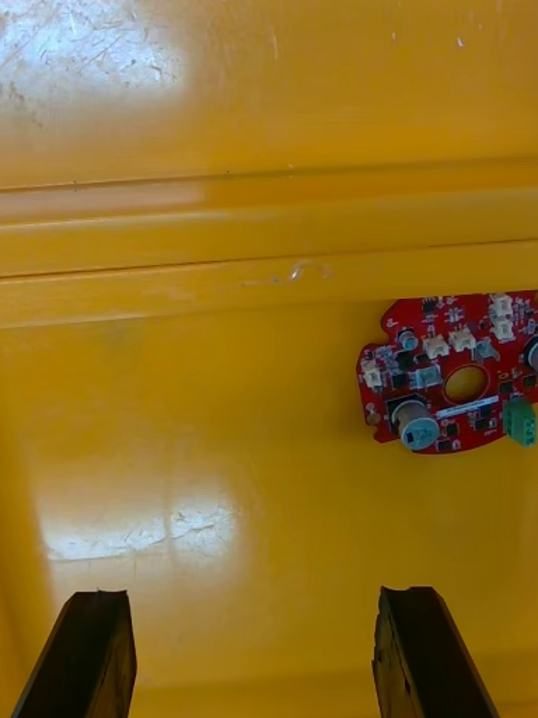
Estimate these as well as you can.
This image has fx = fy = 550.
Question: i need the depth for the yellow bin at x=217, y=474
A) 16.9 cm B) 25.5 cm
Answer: B) 25.5 cm

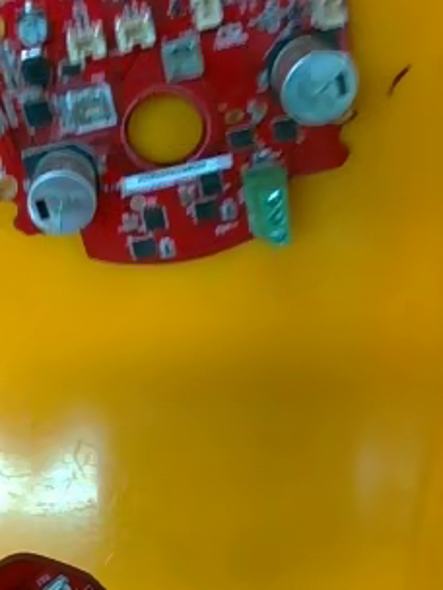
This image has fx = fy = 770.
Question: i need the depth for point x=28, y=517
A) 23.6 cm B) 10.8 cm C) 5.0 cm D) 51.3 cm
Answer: A) 23.6 cm

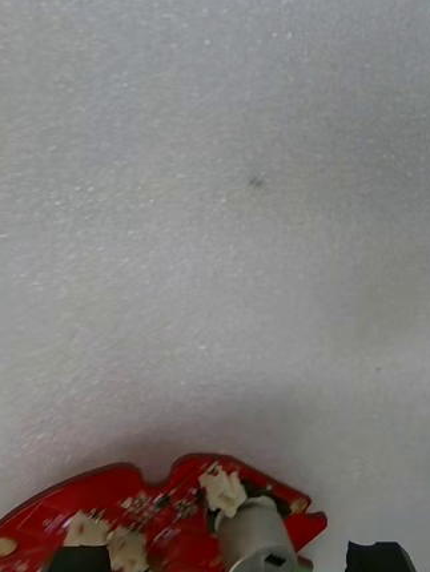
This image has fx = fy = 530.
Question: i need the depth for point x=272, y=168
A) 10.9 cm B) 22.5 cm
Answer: A) 10.9 cm

